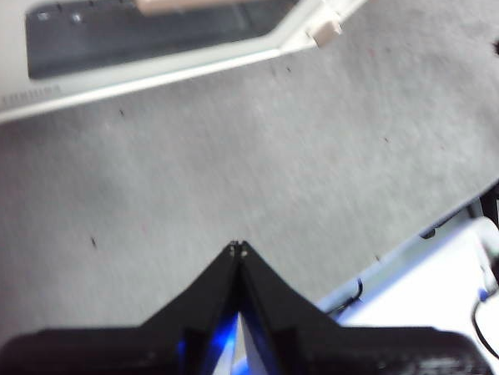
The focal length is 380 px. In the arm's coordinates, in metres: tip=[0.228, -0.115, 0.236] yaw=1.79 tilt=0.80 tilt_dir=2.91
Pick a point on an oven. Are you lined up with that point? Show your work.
Oven: at (15, 68)
Where the gripper would land if lowered vertically: (129, 297)
Offset right in the picture ~ -0.098 m
Offset up in the picture ~ 0.131 m
Picture right, in the arm's axes = (cos(yaw), sin(yaw)) = (cos(1.79), sin(1.79)) = (-0.217, 0.976)
Picture up, in the arm's axes = (-sin(yaw), cos(yaw)) = (-0.976, -0.217)
Move = offset right * picture right + offset up * picture up = -0.098 * (-0.217, 0.976) + 0.131 * (-0.976, -0.217) = (-0.107, -0.124) m
Target = tip + move = (0.228, -0.115) + (-0.107, -0.124) = (0.121, -0.239) m
Distance to move = sqrt((-0.107)**2 + (-0.124)**2) = 0.164 m
Lined up (within 0.02 m)? 0.164 >= 0.02, so no
